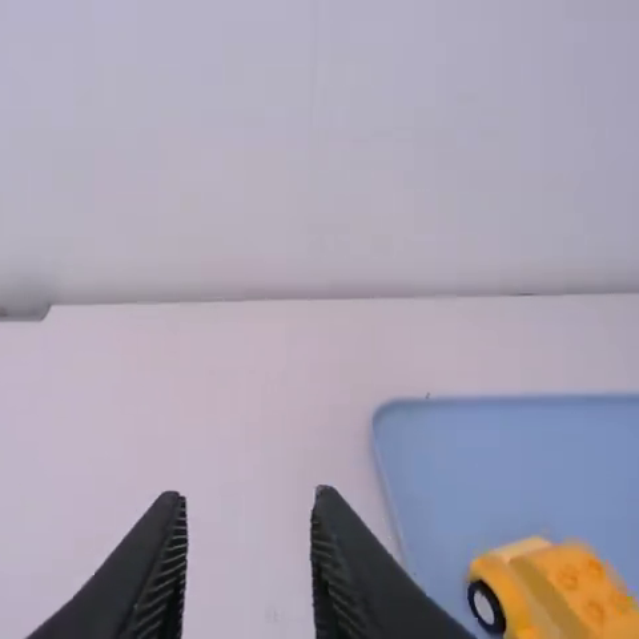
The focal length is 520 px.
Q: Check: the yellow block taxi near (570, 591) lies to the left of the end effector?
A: no
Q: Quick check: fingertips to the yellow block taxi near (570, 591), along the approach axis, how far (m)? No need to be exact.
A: about 0.10 metres
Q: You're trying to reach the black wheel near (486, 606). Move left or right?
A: right
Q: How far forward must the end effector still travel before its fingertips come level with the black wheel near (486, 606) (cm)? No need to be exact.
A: about 12 centimetres
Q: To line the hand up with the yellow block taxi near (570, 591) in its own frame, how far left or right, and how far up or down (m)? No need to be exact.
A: 0.16 metres to the right, 0.16 metres down
